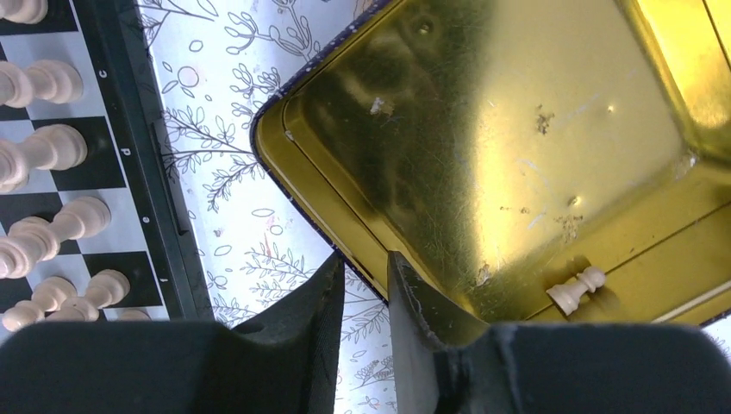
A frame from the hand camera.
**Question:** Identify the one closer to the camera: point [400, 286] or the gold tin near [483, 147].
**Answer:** Point [400, 286]

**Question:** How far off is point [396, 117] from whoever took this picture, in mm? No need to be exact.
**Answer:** 178 millimetres

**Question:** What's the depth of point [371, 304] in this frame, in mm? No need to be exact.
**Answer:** 208 millimetres

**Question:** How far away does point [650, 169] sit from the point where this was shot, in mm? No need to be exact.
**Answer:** 185 millimetres

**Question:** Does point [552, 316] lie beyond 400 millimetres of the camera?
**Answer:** No

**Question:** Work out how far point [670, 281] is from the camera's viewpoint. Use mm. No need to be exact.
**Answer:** 171 millimetres

